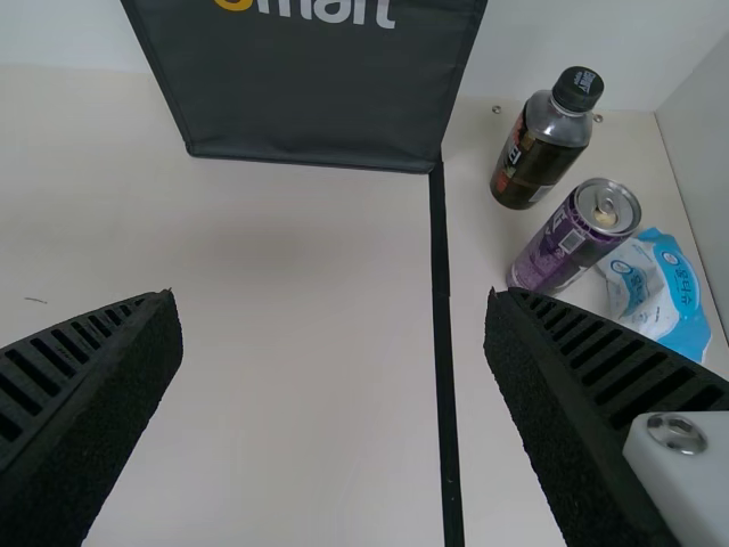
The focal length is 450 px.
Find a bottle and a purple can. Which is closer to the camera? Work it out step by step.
Bottle: at (553, 128), depth ≈ 42.1 cm
Purple can: at (598, 215), depth ≈ 35.4 cm
Depths: 35.4 < 42.1
Answer: purple can
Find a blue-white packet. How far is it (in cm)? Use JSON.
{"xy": [654, 293], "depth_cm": 42.6}
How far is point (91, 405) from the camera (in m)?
0.075
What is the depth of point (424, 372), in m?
0.439
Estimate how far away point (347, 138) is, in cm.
49.8
